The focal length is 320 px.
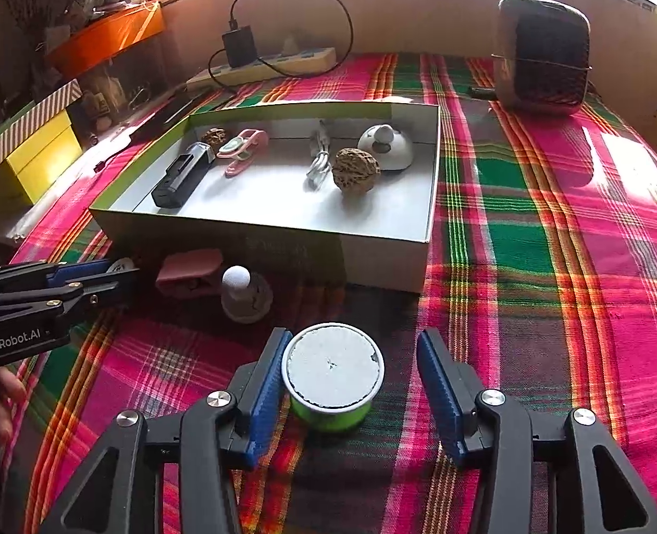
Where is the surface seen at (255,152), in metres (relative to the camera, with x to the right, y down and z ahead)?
(-0.063, -0.096, 0.257)

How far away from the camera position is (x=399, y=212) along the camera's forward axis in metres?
0.19

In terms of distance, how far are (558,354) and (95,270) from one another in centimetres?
26.7

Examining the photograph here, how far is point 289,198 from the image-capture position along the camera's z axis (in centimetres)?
21.4

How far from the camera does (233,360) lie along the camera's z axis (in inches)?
5.67

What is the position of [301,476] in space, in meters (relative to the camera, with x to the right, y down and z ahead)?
(-0.012, 0.082, 0.106)

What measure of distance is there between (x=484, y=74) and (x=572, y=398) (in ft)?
1.46

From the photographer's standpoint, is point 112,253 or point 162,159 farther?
point 162,159

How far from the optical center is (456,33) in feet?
1.32

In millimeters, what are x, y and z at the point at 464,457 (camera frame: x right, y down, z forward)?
(32, 47, 63)

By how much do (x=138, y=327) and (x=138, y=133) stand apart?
33.1 centimetres

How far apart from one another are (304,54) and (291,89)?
0.10m

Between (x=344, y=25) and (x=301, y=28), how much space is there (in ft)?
0.26

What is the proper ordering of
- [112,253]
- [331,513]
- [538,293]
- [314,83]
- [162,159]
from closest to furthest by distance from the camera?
[331,513]
[538,293]
[112,253]
[162,159]
[314,83]

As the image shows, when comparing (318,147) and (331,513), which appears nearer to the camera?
(331,513)

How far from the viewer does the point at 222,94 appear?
427 mm

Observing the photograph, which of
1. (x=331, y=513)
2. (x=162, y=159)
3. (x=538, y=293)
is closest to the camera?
(x=331, y=513)

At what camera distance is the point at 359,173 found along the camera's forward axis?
0.19m

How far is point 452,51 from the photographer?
1.418 ft

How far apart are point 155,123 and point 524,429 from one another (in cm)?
48.1

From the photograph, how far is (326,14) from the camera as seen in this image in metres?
0.44

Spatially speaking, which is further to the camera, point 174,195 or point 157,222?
point 174,195

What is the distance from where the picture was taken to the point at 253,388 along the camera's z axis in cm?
8.5
